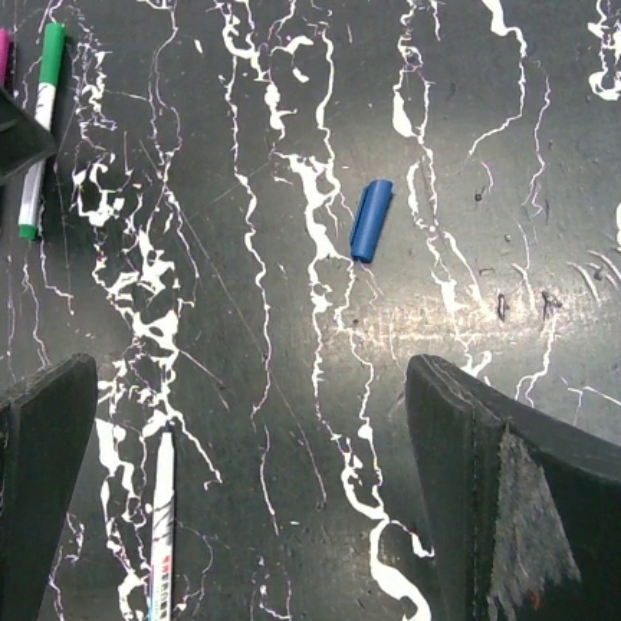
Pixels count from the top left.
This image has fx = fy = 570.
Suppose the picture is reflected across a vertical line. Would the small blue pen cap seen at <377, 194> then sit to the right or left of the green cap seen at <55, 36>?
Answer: left
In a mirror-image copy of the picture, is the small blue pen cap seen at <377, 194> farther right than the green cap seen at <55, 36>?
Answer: no
